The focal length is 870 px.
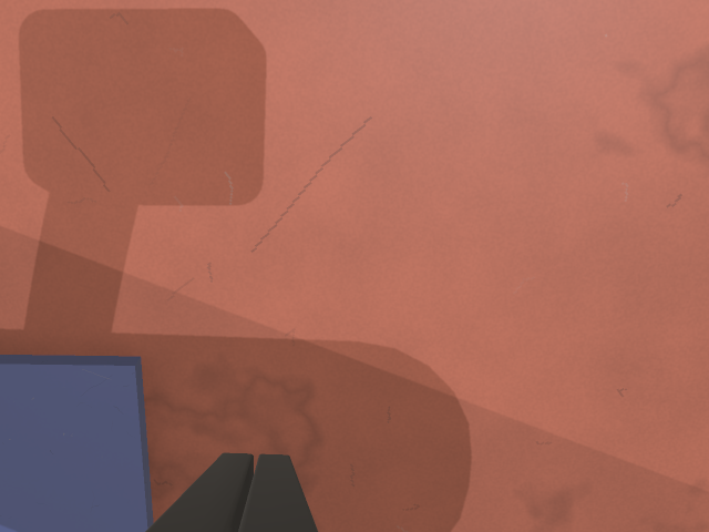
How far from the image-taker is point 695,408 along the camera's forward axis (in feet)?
0.674

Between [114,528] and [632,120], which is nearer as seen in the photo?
[632,120]

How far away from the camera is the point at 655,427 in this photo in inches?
8.15

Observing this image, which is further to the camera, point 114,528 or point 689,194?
point 114,528

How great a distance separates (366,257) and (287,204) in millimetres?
21

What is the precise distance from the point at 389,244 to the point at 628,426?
0.072 metres

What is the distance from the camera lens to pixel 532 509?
0.703 ft

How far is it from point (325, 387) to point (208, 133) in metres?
0.065

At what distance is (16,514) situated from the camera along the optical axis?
21.1 cm

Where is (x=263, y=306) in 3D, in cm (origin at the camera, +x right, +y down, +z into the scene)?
(-2.1, 0.9, 19.9)

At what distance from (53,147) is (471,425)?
0.115 m

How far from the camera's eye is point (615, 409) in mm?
206

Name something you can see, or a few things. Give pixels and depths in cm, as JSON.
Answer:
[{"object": "tile", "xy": [33, 442], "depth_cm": 20.5}]

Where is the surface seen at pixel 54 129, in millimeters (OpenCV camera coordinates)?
(-66, -30, 188)

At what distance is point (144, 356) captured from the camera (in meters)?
0.204

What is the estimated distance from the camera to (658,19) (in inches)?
7.06

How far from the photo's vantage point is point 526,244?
0.636 feet
